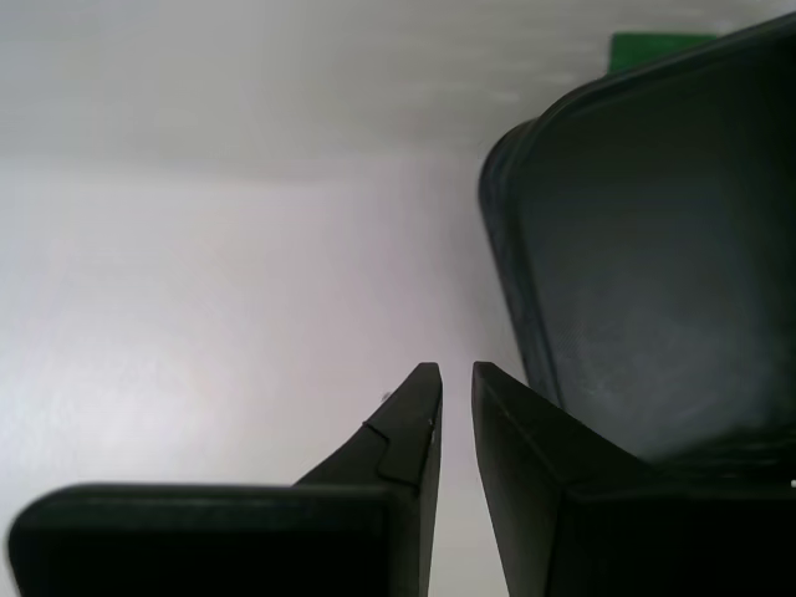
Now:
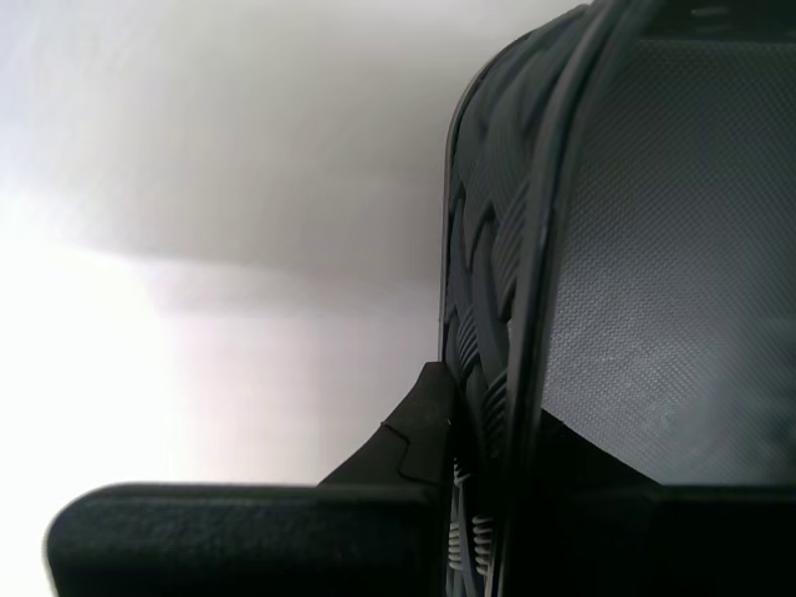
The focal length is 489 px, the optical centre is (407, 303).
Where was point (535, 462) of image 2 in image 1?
on the gripper
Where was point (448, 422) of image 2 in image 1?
on the gripper
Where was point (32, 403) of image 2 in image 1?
[321, 313]
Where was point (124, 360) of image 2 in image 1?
[378, 279]
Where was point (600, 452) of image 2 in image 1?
on the gripper
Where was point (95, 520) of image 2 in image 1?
on the gripper
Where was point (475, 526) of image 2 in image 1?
on the gripper
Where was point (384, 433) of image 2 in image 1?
on the gripper
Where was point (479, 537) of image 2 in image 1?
on the gripper
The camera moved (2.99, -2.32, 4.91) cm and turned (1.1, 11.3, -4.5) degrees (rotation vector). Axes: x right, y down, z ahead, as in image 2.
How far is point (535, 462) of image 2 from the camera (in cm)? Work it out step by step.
In image 1: it moves with the camera, so can't triangulate
Estimated depth ≈ 6.2 cm
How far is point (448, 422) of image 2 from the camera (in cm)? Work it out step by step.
In image 1: it moves with the camera, so can't triangulate
Estimated depth ≈ 7.4 cm
